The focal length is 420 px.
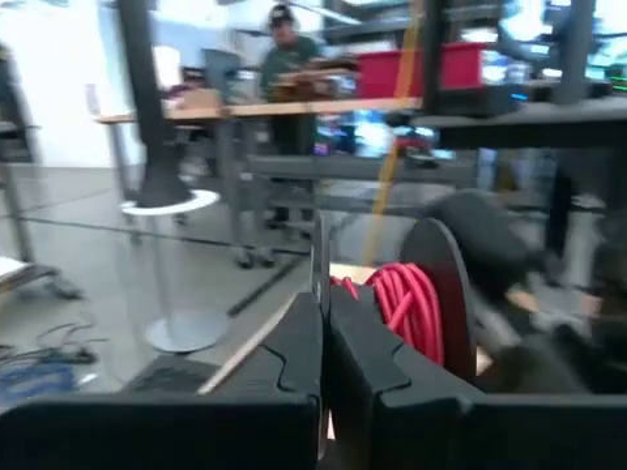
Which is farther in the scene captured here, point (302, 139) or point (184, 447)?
point (302, 139)

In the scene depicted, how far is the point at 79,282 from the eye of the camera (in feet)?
8.381

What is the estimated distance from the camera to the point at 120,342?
189.4 cm

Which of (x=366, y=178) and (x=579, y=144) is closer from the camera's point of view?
(x=579, y=144)

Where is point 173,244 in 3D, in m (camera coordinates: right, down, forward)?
(-1.087, 0.076, 3.197)

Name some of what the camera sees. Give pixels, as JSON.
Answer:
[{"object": "black reel", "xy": [435, 294]}]

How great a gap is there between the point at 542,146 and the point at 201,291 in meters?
1.982

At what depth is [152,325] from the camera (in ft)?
6.660

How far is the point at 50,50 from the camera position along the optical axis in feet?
15.754

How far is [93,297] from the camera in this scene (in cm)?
235.1

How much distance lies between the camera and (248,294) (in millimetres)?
2332

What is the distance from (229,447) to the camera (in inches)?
1.34

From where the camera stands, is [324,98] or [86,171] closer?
[324,98]

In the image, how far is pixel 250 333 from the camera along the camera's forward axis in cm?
192.8

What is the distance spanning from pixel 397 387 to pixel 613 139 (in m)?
0.834

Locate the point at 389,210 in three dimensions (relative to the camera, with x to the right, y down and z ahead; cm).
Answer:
(38.2, -12.2, 218.6)

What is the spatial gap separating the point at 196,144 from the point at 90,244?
116.3 centimetres

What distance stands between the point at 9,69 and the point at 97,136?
11.278 feet
